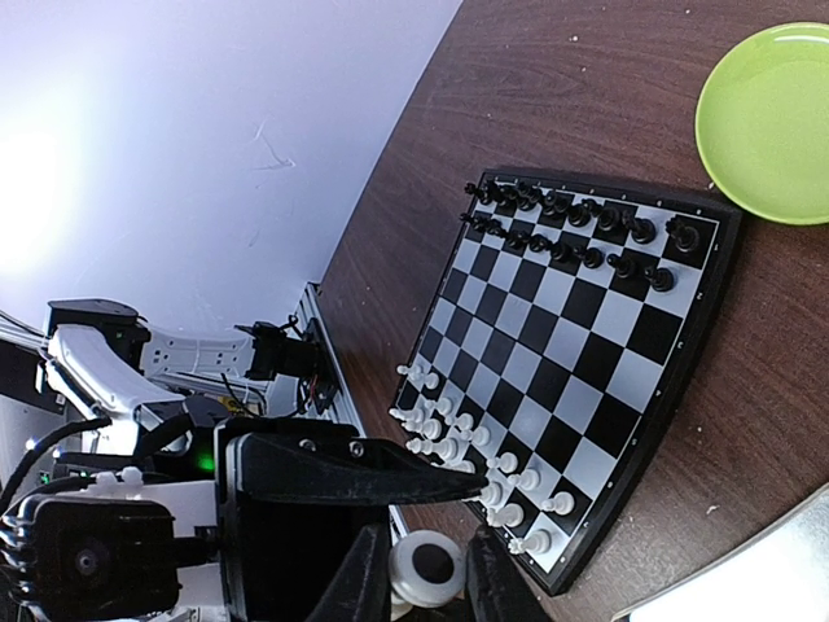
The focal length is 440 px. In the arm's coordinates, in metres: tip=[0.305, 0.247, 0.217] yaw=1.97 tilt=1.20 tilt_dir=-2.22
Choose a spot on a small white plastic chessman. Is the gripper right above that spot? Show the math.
Small white plastic chessman: pixel (562, 504)
Where the gripper would land: (709, 506)
Offset right in the image ≈ -0.094 m
Offset up in the image ≈ 0.019 m
Image right, in the arm's axes = (cos(yaw), sin(yaw)) = (cos(1.97), sin(1.97)) = (-0.389, 0.921)
Image up, in the arm's axes = (-sin(yaw), cos(yaw)) = (-0.921, -0.389)
Move = offset right · image right + offset up · image up = -0.094 · (-0.389, 0.921) + 0.019 · (-0.921, -0.389) = (0.019, -0.094) m
Target = tip + move = (0.305, 0.247) + (0.019, -0.094) = (0.324, 0.153) m
Length of the move = √(0.019² + (-0.094)²) = 0.096 m
Lined up (within 0.02 m)? 0.096 ≥ 0.02, so no
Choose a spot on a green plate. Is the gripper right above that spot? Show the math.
Green plate: pixel (764, 100)
Where the gripper would land: (709, 506)
Offset right in the image ≈ 0.135 m
Offset up in the image ≈ 0.221 m
Image right, in the arm's axes = (cos(yaw), sin(yaw)) = (cos(1.97), sin(1.97)) = (-0.389, 0.921)
Image up, in the arm's axes = (-sin(yaw), cos(yaw)) = (-0.921, -0.389)
Move = offset right · image right + offset up · image up = 0.135 · (-0.389, 0.921) + 0.221 · (-0.921, -0.389) = (-0.256, 0.038) m
Target = tip + move = (0.305, 0.247) + (-0.256, 0.038) = (0.049, 0.285) m
Length of the move = √((-0.256)² + 0.038²) = 0.259 m
Lined up (within 0.02 m)? 0.259 ≥ 0.02, so no
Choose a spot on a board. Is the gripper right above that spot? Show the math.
Board: pixel (565, 357)
Where the gripper would land: (709, 506)
Offset right in the image ≈ -0.076 m
Offset up in the image ≈ 0.121 m
Image right, in the arm's axes = (cos(yaw), sin(yaw)) = (cos(1.97), sin(1.97)) = (-0.389, 0.921)
Image up, in the arm's axes = (-sin(yaw), cos(yaw)) = (-0.921, -0.389)
Move = offset right · image right + offset up · image up = -0.076 · (-0.389, 0.921) + 0.121 · (-0.921, -0.389) = (-0.082, -0.117) m
Target = tip + move = (0.305, 0.247) + (-0.082, -0.117) = (0.223, 0.130) m
Length of the move = √((-0.082)² + (-0.117)²) = 0.143 m
Lined up (within 0.02 m)? 0.143 ≥ 0.02, so no
